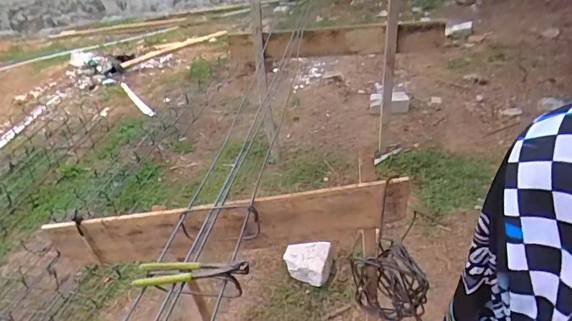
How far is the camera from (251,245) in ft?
3.634

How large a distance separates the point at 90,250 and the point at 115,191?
1461 mm

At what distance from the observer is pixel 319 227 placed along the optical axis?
1.063 metres

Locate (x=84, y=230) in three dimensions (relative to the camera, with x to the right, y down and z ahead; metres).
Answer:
(-0.514, 0.178, 1.068)

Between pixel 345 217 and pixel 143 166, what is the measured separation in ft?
6.481

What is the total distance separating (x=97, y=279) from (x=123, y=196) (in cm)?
63.1

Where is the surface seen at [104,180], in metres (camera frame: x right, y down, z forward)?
(-1.103, 0.121, 2.539)

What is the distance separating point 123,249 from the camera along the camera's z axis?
1133 mm

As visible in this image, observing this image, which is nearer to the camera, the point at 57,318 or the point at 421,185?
the point at 57,318

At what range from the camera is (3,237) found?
231.3 cm

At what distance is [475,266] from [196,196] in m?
2.376

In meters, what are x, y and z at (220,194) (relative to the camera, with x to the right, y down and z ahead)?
(-0.398, 0.205, 2.526)

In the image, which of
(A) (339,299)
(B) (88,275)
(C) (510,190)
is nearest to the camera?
(C) (510,190)

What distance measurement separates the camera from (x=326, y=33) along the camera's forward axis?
199.9 centimetres

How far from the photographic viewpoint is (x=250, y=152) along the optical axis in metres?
2.769

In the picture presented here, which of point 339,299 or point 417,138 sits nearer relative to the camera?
point 339,299

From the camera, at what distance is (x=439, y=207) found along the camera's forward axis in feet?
7.050

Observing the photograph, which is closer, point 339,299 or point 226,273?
point 226,273

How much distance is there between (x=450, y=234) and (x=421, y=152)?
31.48 inches

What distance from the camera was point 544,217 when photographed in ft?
0.691

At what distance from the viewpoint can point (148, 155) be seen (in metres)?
2.758

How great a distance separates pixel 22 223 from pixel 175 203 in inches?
34.14

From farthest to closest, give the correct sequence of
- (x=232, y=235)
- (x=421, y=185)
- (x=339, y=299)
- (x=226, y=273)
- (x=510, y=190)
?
(x=421, y=185) > (x=339, y=299) > (x=232, y=235) > (x=226, y=273) > (x=510, y=190)
